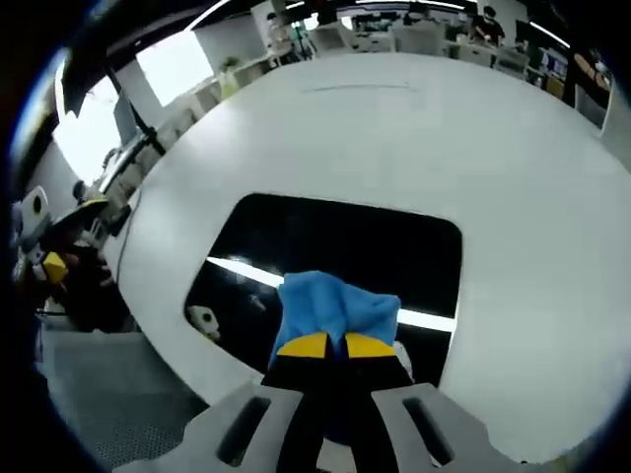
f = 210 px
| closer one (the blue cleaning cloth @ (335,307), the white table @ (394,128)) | the blue cleaning cloth |
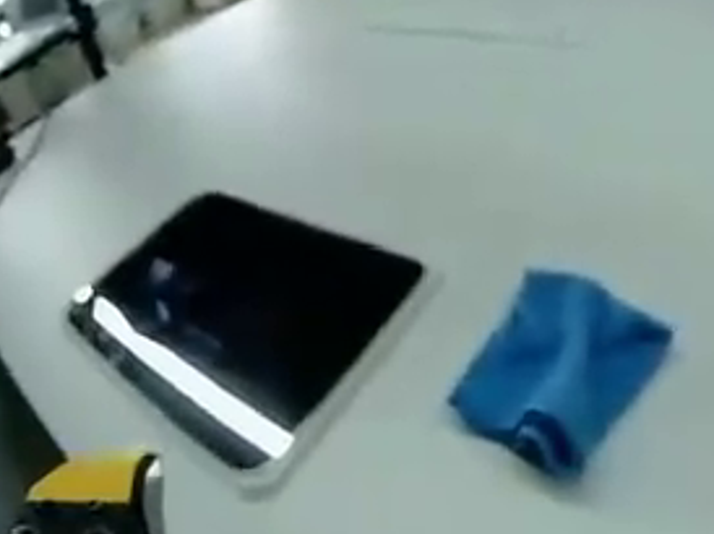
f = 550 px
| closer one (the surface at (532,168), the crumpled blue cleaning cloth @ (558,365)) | the crumpled blue cleaning cloth @ (558,365) |
